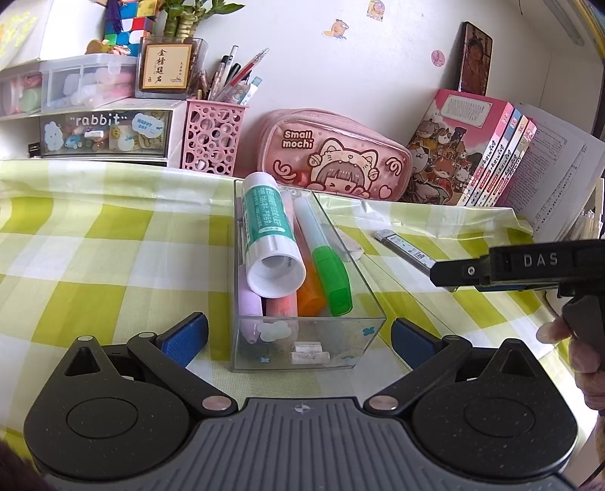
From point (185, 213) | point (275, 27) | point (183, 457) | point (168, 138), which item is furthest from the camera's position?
point (275, 27)

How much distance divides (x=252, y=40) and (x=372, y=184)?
27.4 centimetres

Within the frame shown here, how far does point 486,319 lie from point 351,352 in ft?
0.585

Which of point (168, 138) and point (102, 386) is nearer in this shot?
point (102, 386)

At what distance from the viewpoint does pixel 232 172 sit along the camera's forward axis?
1.153 ft

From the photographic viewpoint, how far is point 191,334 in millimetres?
117

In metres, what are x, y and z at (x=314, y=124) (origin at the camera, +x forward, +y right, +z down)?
(0.318, 0.015, -0.158)

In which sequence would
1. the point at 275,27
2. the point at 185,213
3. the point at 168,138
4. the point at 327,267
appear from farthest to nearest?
the point at 275,27, the point at 185,213, the point at 168,138, the point at 327,267

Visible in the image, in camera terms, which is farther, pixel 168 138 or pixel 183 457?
pixel 168 138

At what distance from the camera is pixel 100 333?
0.127 meters

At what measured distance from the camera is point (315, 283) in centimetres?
17.0

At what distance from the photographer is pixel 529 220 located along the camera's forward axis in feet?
1.219

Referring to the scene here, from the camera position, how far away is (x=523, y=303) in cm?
27.5

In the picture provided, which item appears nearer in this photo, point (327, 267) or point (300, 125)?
point (327, 267)

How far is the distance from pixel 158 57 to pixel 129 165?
0.147m

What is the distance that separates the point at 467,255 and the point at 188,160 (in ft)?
1.306

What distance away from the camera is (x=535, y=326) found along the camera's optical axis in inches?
9.36

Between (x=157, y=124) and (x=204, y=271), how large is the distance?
5.64 inches

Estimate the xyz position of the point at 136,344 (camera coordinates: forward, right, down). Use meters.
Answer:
(0.081, -0.056, 0.031)

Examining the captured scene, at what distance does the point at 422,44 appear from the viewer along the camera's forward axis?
1.148 ft

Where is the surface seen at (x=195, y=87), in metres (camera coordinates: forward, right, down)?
(0.298, -0.137, -0.215)

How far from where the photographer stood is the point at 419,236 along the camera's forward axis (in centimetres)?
35.9

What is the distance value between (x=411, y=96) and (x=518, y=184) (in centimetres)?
25.7
